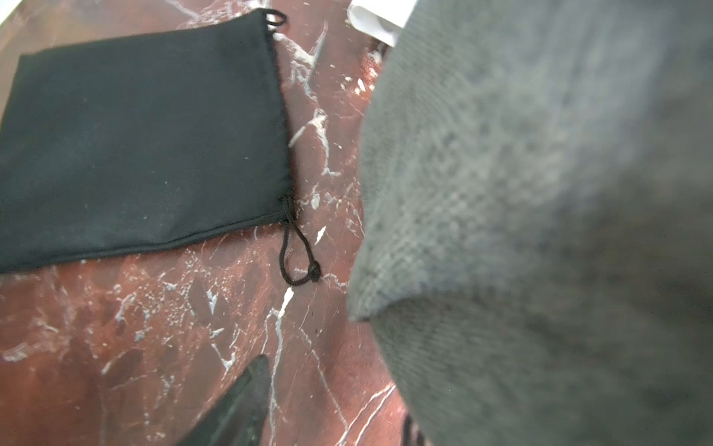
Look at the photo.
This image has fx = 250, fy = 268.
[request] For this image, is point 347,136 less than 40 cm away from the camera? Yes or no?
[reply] yes
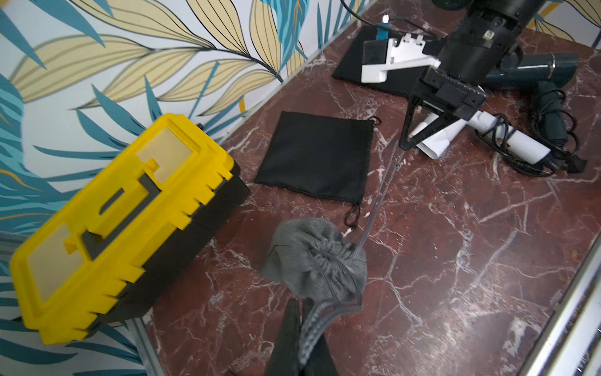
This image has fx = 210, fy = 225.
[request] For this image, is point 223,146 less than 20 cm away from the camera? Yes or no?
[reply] no
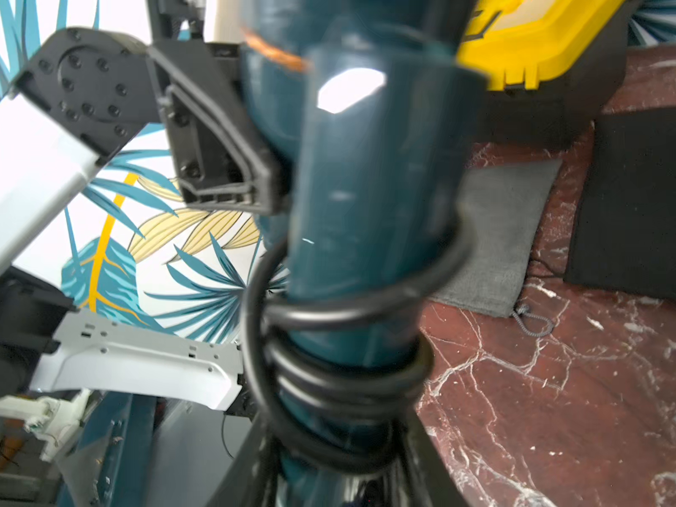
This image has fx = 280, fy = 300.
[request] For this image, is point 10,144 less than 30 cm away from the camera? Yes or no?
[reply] yes
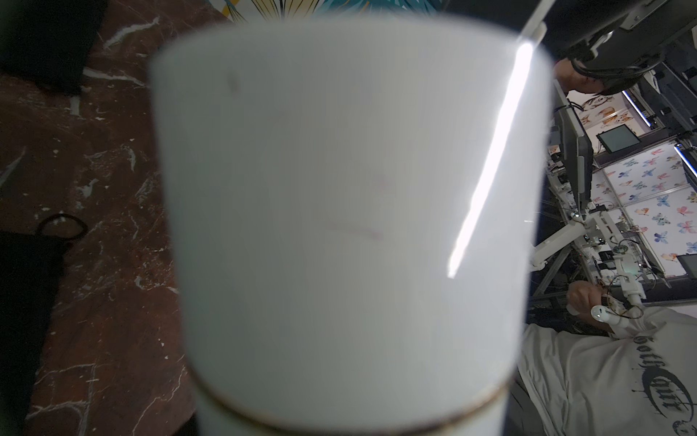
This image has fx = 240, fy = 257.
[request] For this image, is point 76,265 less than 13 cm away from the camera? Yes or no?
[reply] no
